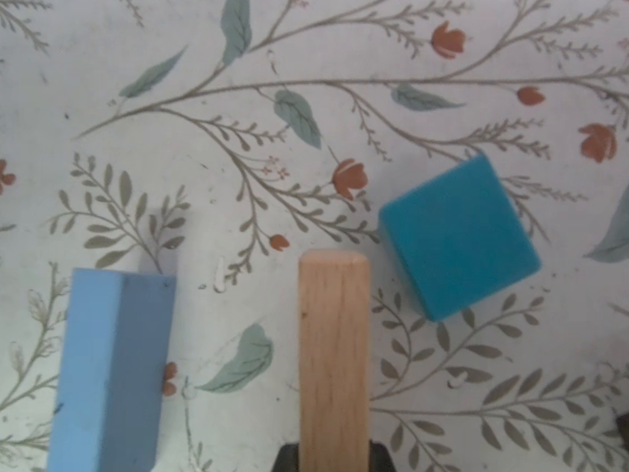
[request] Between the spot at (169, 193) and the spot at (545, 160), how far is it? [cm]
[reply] 12.4 cm.
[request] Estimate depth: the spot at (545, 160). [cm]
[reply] 11.3 cm.
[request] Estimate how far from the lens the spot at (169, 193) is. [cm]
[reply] 13.2 cm.
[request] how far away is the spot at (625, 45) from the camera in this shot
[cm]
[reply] 11.4 cm.
